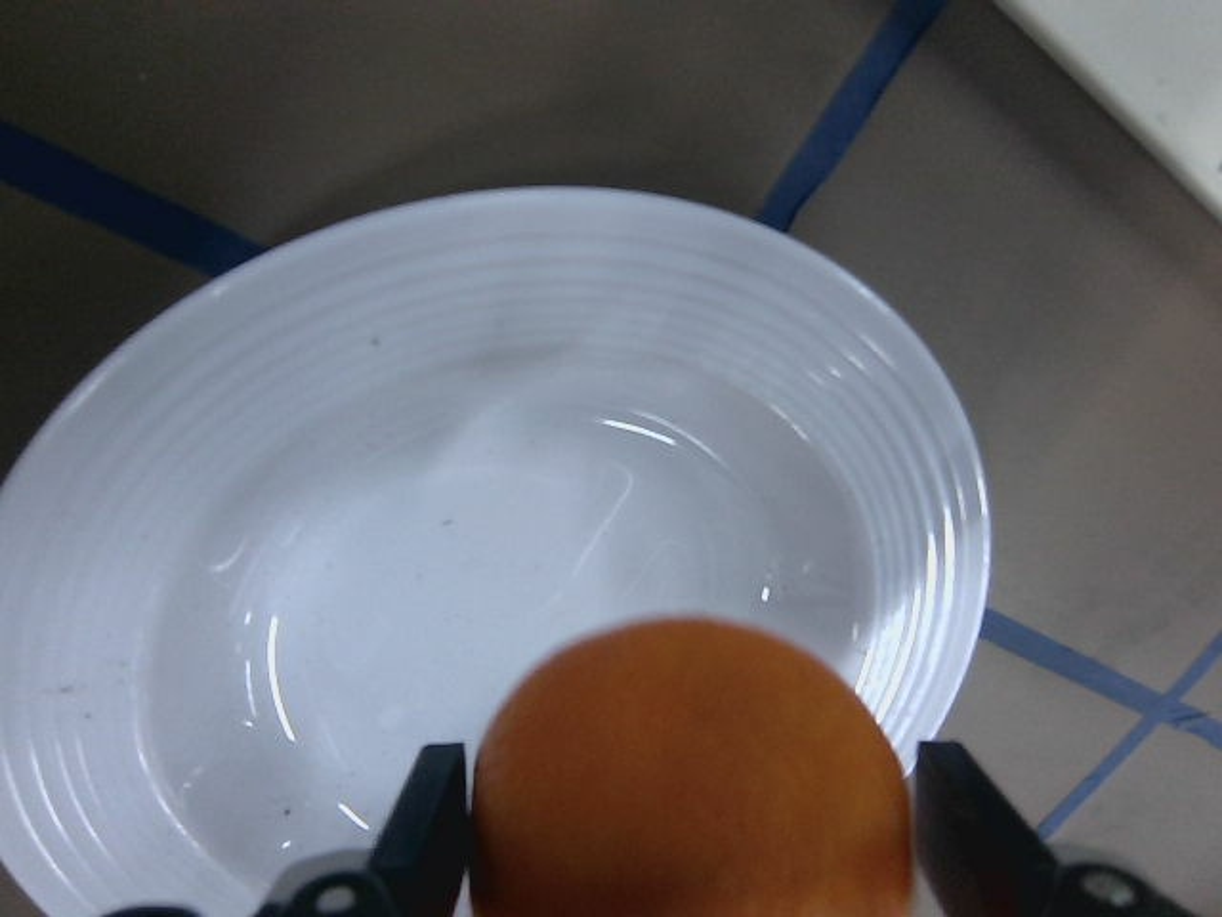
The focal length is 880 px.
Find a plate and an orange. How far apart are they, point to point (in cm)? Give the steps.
Plate: at (461, 434), depth ≈ 19.4 cm
Orange: at (680, 768), depth ≈ 14.5 cm
Gap in the image plane ≈ 7.2 cm
Depth gap = 19.4 - 14.5 = 4.9 cm
Total distance = sqrt(gap in the image plane^2 + depth gap^2) = sqrt(7.2^2 + 4.9^2) = 8.7 cm
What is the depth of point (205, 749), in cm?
20.6
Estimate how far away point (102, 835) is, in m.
0.195
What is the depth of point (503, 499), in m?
0.211
